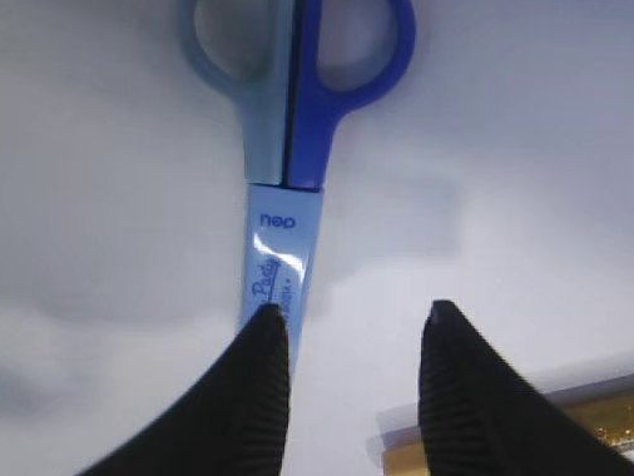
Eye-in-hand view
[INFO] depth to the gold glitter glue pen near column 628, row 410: 164 mm
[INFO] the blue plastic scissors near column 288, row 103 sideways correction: 13 mm to the left
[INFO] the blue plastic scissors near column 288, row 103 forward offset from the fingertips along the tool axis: 41 mm
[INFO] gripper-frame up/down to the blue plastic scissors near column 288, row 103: 32 mm up
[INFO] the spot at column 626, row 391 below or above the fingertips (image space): below
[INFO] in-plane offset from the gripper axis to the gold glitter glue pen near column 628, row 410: 74 mm to the right, 48 mm down
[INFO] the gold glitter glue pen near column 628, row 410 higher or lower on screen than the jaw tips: lower
